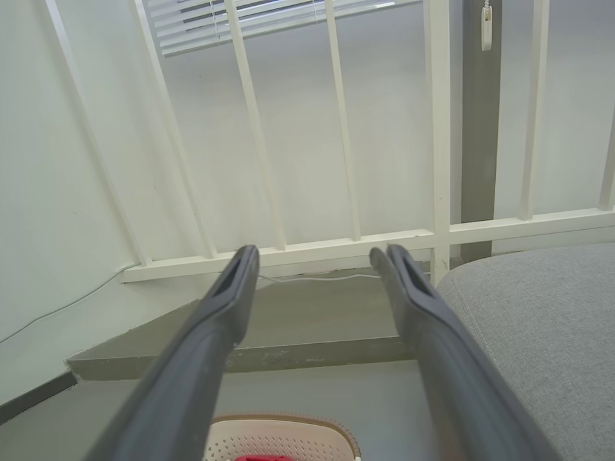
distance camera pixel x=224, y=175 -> Roughly 100.5 centimetres.
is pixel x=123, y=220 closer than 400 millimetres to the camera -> no
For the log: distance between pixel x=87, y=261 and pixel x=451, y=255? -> approx 99.0 centimetres
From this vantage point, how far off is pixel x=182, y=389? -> Looks like 6.2 centimetres.
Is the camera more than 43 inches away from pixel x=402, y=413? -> no
